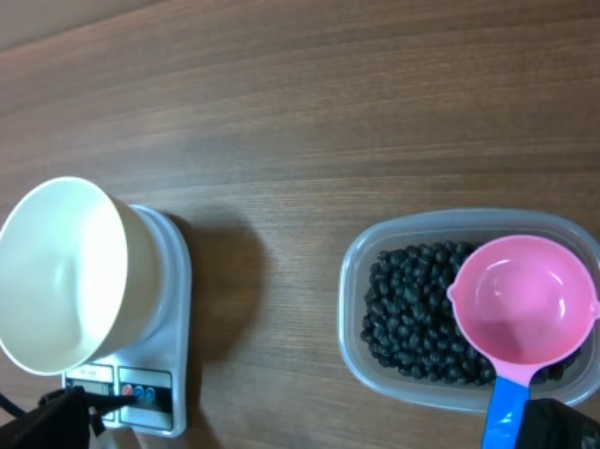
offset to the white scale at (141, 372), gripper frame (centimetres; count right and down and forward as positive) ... (-16.2, 21.0, 27.1)
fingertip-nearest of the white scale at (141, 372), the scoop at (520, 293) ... scoop
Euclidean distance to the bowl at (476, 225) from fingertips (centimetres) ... 22.4
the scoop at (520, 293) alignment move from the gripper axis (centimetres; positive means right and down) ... (12.7, 6.7)
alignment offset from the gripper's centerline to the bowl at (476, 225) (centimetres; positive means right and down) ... (10.3, 3.3)
